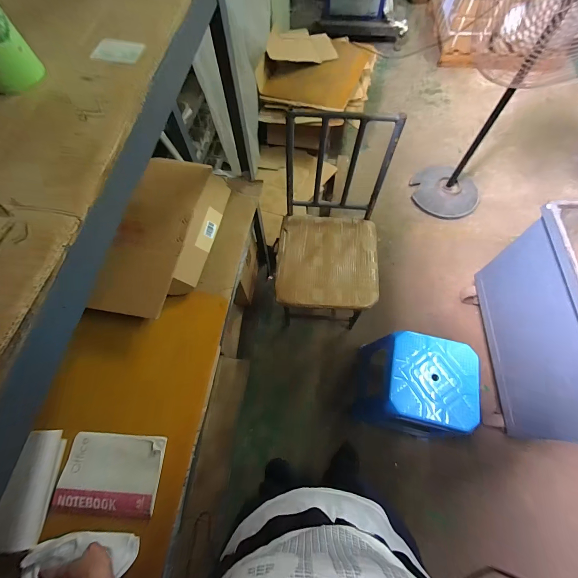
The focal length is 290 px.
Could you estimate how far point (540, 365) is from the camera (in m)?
0.954

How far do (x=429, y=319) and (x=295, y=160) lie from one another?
1139 millimetres

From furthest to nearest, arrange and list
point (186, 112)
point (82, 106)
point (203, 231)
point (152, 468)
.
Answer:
point (186, 112) → point (203, 231) → point (152, 468) → point (82, 106)

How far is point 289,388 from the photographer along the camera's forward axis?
1345mm

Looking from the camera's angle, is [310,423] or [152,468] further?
[310,423]

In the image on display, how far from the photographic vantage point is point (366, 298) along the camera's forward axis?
1021 millimetres

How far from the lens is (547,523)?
108.3 centimetres

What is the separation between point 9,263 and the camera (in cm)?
23.1

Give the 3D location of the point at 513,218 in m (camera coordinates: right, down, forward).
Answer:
(1.242, -0.391, 1.578)

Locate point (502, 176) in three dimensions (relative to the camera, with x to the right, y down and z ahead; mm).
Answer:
(1369, -723, 1831)

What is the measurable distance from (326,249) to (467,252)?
906 millimetres

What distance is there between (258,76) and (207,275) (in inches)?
57.06

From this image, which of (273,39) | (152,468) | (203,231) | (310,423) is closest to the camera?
(152,468)

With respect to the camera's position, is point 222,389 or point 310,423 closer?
point 222,389

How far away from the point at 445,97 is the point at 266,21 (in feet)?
4.959

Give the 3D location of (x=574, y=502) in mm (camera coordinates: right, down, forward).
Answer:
(1043, 778, 1040)

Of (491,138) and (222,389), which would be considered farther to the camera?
(491,138)

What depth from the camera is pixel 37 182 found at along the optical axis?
0.271m

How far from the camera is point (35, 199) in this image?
0.850 ft

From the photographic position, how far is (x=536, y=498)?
111.9cm

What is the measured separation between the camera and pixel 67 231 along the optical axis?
0.251 m

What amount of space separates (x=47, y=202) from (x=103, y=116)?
12.2 centimetres

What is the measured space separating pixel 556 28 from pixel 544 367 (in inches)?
44.79
